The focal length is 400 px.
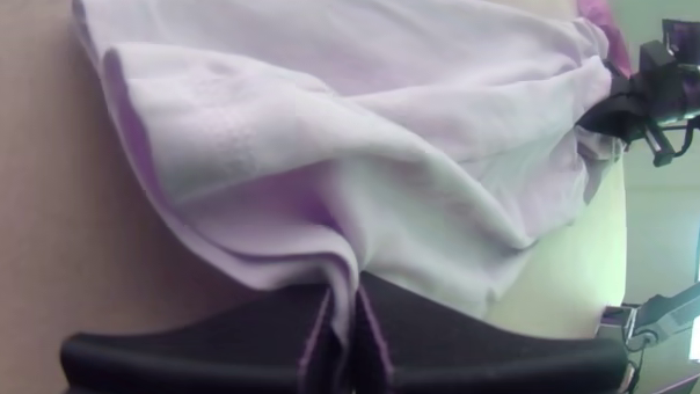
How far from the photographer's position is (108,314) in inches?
4.50

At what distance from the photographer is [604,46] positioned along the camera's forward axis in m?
0.442

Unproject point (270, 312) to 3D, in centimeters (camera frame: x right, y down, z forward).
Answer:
(-1.5, 2.2, 7.2)

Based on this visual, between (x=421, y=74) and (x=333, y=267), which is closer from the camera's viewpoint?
(x=333, y=267)

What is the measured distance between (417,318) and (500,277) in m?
0.215

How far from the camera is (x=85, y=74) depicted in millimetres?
108

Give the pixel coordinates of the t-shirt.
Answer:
(278, 136)

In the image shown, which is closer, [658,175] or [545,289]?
[545,289]

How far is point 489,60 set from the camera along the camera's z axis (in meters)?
0.259

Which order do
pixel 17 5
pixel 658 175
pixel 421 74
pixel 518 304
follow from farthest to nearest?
pixel 658 175 > pixel 518 304 > pixel 421 74 > pixel 17 5

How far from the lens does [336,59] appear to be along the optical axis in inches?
6.85

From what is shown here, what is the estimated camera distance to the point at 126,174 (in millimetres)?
120

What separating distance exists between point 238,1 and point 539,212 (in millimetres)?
275

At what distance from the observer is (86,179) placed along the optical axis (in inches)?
4.35

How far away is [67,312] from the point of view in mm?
104

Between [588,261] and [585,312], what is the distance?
0.081 m

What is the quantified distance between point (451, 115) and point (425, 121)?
0.018m

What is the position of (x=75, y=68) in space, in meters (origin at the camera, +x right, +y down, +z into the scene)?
(-0.092, -0.042, 0.106)
